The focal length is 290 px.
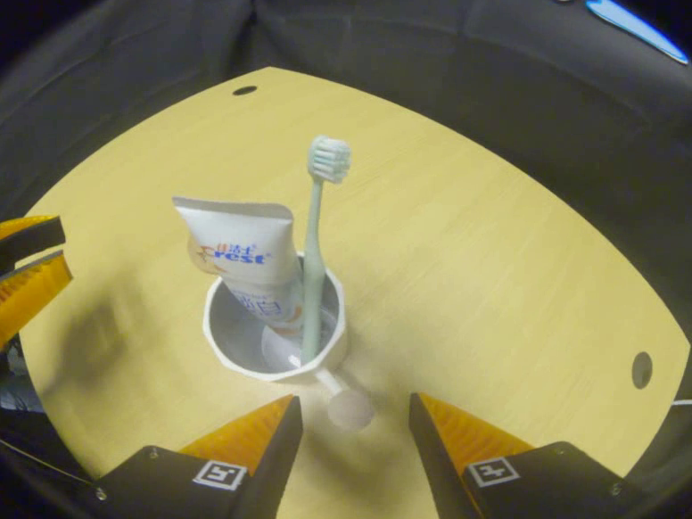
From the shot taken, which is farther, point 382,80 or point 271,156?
point 382,80

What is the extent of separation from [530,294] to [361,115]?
39.3 centimetres

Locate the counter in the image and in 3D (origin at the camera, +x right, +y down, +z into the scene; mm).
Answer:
(499, 269), at (158, 10, 264)

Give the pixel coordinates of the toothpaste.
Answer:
(245,256)

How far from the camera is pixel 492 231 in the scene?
0.29m

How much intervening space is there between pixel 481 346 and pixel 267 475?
8.49 inches

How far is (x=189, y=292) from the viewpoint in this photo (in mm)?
261

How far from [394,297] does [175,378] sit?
0.23 meters

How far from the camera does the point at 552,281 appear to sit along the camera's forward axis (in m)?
0.25

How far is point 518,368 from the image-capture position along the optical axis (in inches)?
8.19

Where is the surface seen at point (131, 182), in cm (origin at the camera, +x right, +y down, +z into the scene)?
(-35.9, -15.3, 36.2)

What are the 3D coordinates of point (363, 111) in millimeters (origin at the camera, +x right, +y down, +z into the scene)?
(27, -290, 429)

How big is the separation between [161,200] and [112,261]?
0.388 feet

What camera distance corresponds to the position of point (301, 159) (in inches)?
14.07

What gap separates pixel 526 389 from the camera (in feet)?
0.64

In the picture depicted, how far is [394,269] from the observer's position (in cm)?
26.7

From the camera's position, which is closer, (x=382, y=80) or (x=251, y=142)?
(x=251, y=142)

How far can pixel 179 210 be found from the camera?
96mm

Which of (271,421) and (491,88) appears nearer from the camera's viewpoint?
(271,421)

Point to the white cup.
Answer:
(275,341)

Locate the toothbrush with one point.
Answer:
[316, 234]
